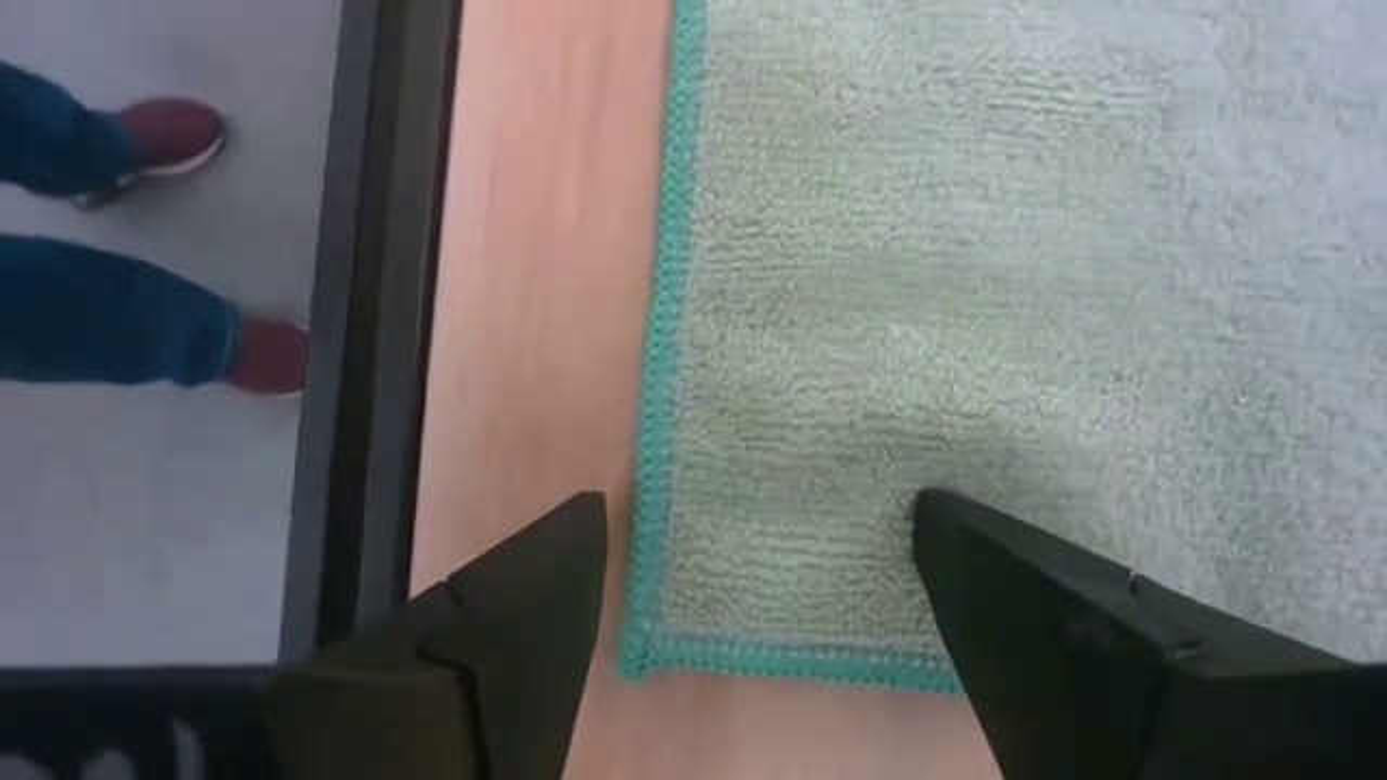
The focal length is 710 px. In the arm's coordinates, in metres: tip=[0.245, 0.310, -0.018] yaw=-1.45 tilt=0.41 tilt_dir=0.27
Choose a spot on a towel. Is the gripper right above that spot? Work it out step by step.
Towel: at (1023, 258)
Going straight down, the gripper lands at: (763, 512)
Error right in the image ≈ 0.039 m
Error up in the image ≈ 0.039 m
Image right, in the arm's axes = (cos(yaw), sin(yaw)) = (cos(-1.45), sin(-1.45)) = (0.121, -0.993)
Image up, in the arm's axes = (-sin(yaw), cos(yaw)) = (0.993, 0.121)
Move = error right × image right + error up × image up = 0.039 × (0.121, -0.993) + 0.039 × (0.993, 0.121) = (0.043, -0.034) m
Target = tip + move = (0.245, 0.310) + (0.043, -0.034) = (0.288, 0.276) m
Distance to move = √(0.043² + (-0.034)²) = 0.055 m
Lined up (within 0.02 m)? 0.055 ≥ 0.02, so no
